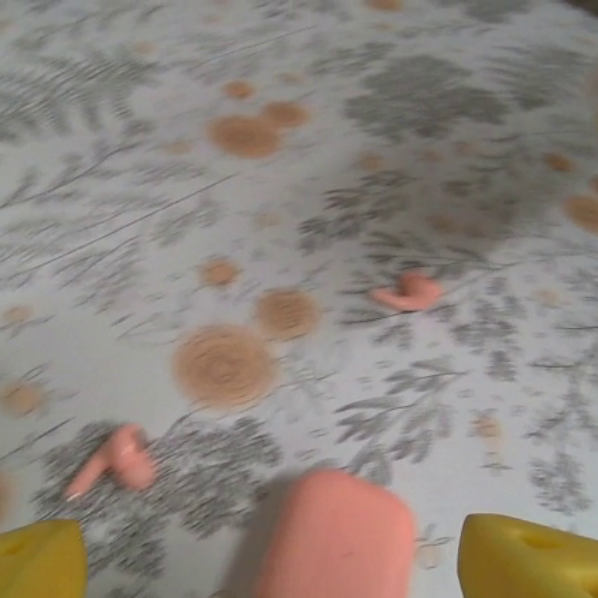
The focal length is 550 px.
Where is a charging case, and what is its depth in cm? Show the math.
Pixel: (335, 569)
Edges: (259, 559), (409, 586)
Apparent span = √((409 - 259)² + (586 - 559)²) = 152 px
Actual span ≈ 4.7 cm
Depth = focal length · actual span / apparent span = 550 · 4.7 / 152 = 17.0 cm
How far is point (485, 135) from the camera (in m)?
0.381
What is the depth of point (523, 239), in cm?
31.2
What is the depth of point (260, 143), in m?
0.334
